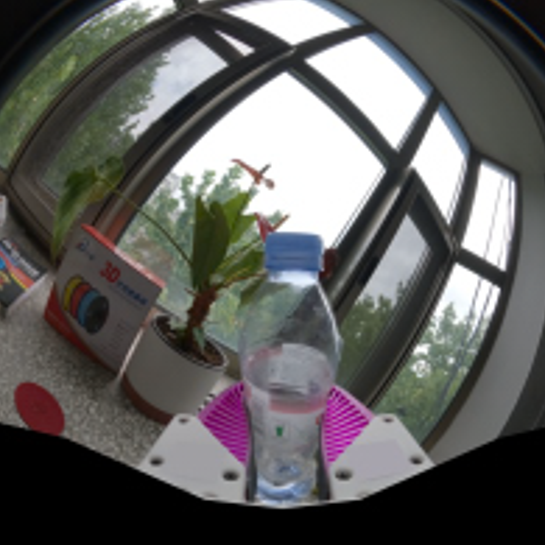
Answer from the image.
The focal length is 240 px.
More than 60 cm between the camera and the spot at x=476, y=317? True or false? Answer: True.
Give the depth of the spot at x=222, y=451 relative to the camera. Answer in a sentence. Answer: The z-distance from the camera to the spot at x=222, y=451 is 7.1 cm.
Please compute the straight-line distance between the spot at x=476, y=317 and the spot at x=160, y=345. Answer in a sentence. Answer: Going straight from the spot at x=476, y=317 to the spot at x=160, y=345 covers 145.9 cm.
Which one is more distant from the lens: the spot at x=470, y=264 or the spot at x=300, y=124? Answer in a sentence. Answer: Of the spot at x=470, y=264 and the spot at x=300, y=124, the camera is farther from the spot at x=470, y=264.
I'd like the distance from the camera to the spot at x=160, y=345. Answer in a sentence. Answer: The distance between the lens and the spot at x=160, y=345 is 34.7 cm.
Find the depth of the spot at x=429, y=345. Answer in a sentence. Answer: From where the picture was taken, the spot at x=429, y=345 is about 104.2 cm away.
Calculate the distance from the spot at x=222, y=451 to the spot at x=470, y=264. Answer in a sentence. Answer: Measured point to point, the spot at x=222, y=451 and the spot at x=470, y=264 are 156.6 cm apart.
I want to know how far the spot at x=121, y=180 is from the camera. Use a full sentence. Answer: The camera's distance to the spot at x=121, y=180 comes out to 54.7 cm.
